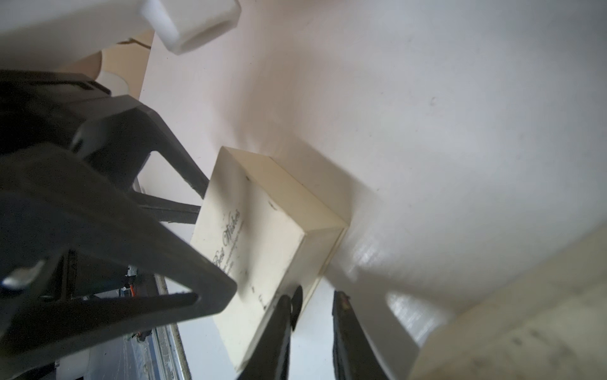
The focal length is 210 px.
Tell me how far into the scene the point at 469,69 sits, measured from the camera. 7.2 centimeters
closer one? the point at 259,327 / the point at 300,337 the point at 259,327
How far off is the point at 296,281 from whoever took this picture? 10.1 centimeters
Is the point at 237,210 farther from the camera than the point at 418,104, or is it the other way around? the point at 237,210
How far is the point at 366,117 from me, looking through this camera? 9.5 centimeters
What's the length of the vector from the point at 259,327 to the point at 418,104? 11.3 centimeters
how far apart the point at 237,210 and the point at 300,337 7.9 centimeters
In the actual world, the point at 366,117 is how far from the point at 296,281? 7.7 centimeters
